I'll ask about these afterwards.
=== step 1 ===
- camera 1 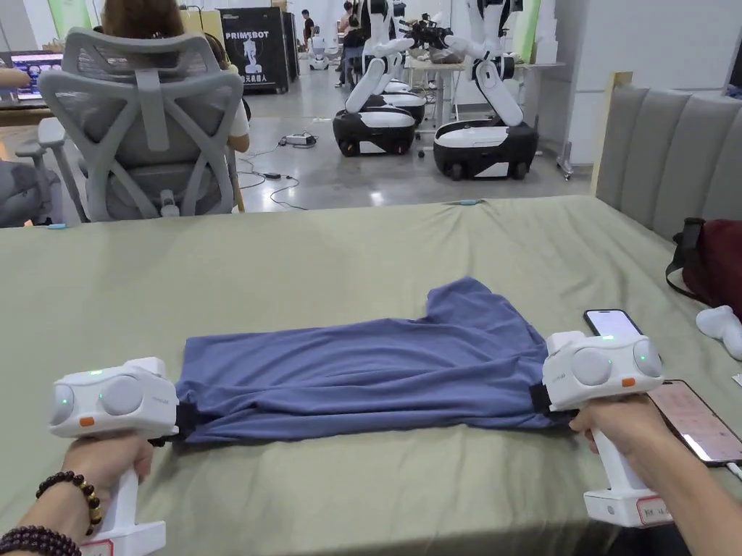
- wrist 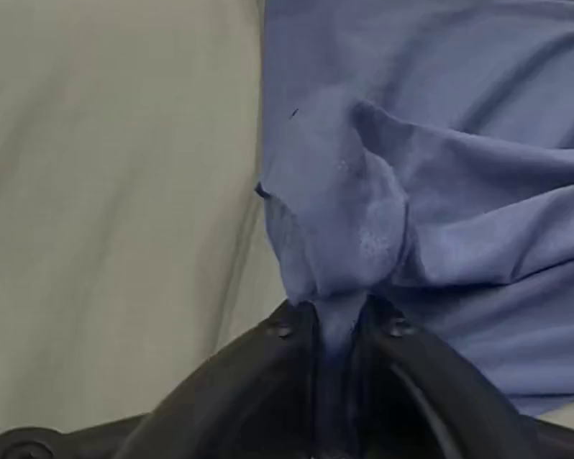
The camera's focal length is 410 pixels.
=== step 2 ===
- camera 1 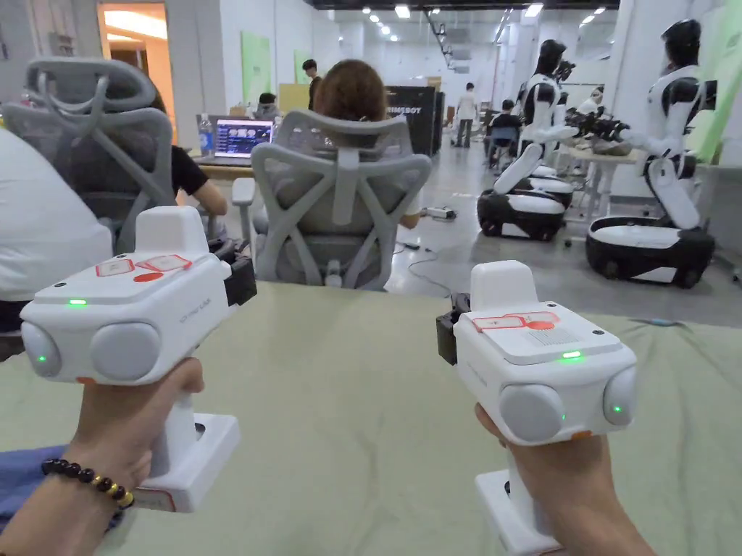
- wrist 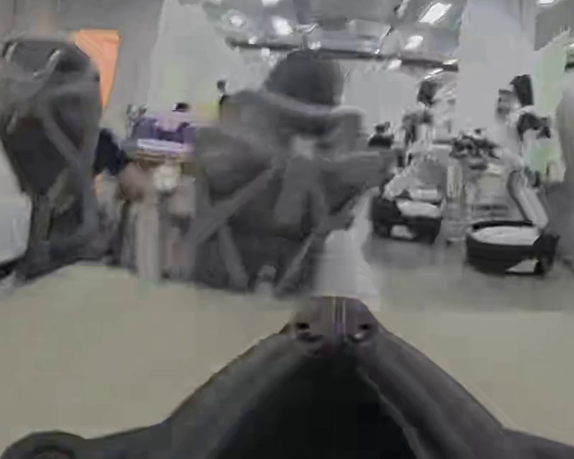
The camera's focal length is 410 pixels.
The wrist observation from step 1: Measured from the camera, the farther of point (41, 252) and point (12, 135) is point (12, 135).
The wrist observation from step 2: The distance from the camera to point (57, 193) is 127.8 centimeters.
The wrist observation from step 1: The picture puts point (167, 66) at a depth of 20.1 centimeters.
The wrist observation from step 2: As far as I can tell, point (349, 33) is 692.5 centimeters from the camera.
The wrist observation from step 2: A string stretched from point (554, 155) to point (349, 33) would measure 504.0 centimeters.
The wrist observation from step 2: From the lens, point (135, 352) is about 77.9 centimeters away.
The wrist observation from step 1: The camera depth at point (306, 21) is 20.8 centimeters.
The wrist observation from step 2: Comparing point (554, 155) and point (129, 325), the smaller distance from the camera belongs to point (129, 325).
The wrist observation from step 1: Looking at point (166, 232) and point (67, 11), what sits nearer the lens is point (166, 232).
